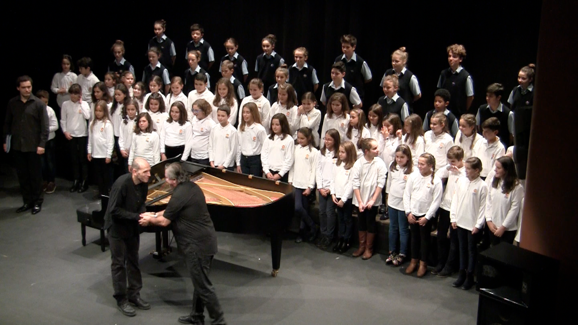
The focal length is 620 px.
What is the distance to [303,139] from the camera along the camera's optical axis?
7391 millimetres

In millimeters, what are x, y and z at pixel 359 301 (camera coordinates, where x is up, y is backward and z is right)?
(-1363, -6105, 689)

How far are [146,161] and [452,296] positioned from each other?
3279 mm

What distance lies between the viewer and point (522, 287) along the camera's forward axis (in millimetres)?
4359

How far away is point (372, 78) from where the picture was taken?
8.72m

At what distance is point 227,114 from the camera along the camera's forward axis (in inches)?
307

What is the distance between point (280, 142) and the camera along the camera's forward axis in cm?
751

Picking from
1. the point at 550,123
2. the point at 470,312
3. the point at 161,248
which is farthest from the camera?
the point at 161,248

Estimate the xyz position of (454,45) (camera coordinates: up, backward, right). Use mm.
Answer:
(1408, -7477, 1985)

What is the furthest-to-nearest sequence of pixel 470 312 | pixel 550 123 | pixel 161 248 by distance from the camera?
pixel 161 248
pixel 470 312
pixel 550 123

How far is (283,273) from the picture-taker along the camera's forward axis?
6727 mm

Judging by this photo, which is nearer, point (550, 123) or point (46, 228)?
point (550, 123)

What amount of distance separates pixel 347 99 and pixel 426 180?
175 cm

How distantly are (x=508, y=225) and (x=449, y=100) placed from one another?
191 cm

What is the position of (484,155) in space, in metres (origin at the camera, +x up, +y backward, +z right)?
(0.07, -6.65, 2.09)

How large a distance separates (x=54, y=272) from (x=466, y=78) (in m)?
5.16

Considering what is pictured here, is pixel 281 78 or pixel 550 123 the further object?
pixel 281 78

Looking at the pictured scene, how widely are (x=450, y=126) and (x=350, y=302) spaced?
2514 millimetres

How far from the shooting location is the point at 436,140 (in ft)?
22.7

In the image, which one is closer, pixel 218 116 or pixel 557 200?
pixel 557 200

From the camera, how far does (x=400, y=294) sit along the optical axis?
627 cm

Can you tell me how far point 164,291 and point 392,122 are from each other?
3080 mm

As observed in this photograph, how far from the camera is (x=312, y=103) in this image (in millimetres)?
7617
